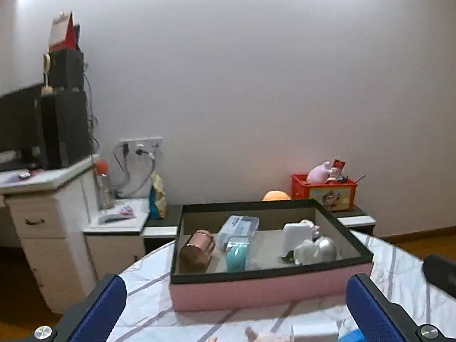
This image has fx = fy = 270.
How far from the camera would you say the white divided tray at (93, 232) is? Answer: not found
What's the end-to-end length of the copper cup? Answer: ~6.5 cm
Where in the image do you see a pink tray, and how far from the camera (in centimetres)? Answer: (270, 294), 32.5 cm
